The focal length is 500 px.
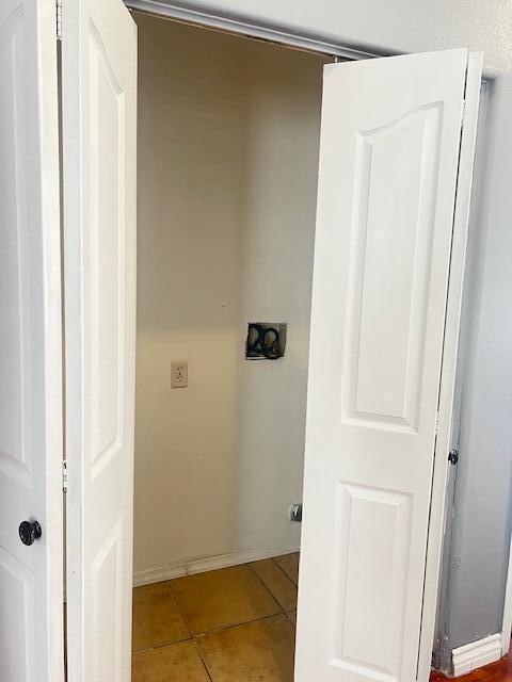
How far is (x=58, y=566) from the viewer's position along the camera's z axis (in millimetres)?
978

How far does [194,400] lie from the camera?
2301mm

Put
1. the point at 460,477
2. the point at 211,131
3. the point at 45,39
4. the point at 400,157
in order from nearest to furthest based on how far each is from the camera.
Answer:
the point at 45,39, the point at 400,157, the point at 460,477, the point at 211,131

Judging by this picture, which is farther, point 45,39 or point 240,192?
point 240,192

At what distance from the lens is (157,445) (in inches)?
88.6

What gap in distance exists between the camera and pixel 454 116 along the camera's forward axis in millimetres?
1302

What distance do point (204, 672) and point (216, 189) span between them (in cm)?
192

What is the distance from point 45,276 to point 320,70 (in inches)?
78.6

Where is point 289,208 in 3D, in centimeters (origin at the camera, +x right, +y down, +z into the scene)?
(16, -63, 239)

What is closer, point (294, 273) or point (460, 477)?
point (460, 477)

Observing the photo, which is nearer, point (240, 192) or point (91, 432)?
point (91, 432)

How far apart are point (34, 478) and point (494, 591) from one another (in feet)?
5.70

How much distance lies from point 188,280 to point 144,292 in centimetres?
20

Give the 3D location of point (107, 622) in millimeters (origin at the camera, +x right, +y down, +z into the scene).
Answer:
(-344, 652, 1160)

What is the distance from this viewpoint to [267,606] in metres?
2.21

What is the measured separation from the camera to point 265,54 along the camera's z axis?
2256mm

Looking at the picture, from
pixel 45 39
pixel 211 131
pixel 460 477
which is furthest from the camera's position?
pixel 211 131

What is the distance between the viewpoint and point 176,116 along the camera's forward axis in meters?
2.10

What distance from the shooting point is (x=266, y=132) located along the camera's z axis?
2.29m

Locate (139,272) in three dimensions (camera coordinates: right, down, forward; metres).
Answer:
(-0.49, -0.29, 2.11)

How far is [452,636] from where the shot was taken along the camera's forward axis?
1.82 m

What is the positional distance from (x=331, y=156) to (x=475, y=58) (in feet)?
1.39

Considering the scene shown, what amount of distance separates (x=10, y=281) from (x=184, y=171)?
1308 millimetres
